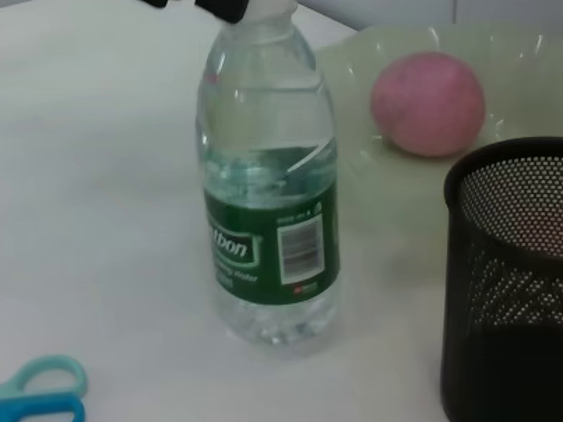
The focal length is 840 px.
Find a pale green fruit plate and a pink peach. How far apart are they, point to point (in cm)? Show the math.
Pale green fruit plate: pixel (495, 66), depth ≈ 54.7 cm
Pink peach: pixel (429, 106), depth ≈ 49.9 cm
Gap across the image ≈ 6.3 cm
Depth gap = 54.7 - 49.9 = 4.8 cm
Total distance = √(gap across the image² + depth gap²) = √(6.3² + 4.8²) = 7.9 cm
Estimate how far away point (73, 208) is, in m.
0.529
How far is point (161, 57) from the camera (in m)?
0.724
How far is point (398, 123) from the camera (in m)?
0.513
